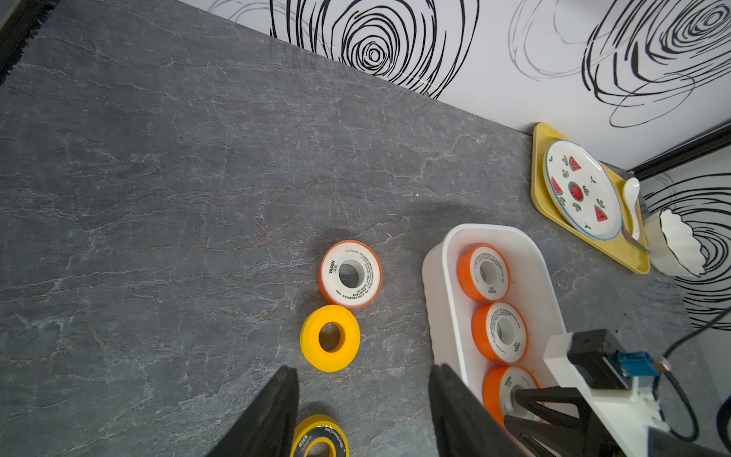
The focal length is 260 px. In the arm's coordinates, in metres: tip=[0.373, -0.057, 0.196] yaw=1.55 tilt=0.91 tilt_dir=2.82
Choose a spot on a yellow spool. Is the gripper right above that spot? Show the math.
Yellow spool: at (333, 360)
Where the gripper would land: (297, 354)
Error right in the picture ≈ 0.033 m
Error up in the picture ≈ -0.005 m
Picture right, in the arm's axes = (cos(yaw), sin(yaw)) = (cos(1.55), sin(1.55)) = (0.021, 1.000)
Picture up, in the arm's axes = (-sin(yaw), cos(yaw)) = (-1.000, 0.021)
Move = error right * picture right + error up * picture up = 0.033 * (0.021, 1.000) + (-0.005) * (-1.000, 0.021) = (0.006, 0.033) m
Target = tip + move = (0.373, -0.057) + (0.006, 0.033) = (0.379, -0.024) m
Distance to move = sqrt(0.006^2 + 0.033^2) = 0.034 m
Lined up (within 0.02 m)? 0.034 >= 0.02, so no
